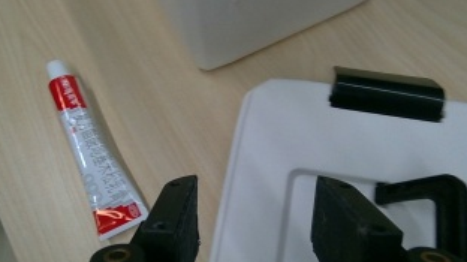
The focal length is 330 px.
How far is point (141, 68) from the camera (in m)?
0.250
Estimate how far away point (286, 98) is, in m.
0.208
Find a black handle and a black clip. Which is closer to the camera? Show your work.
Black handle: pixel (431, 195), depth ≈ 14.8 cm
Black clip: pixel (386, 93), depth ≈ 19.8 cm
Depths: 14.8 < 19.8
Closer to the camera: black handle
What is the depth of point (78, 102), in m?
0.225
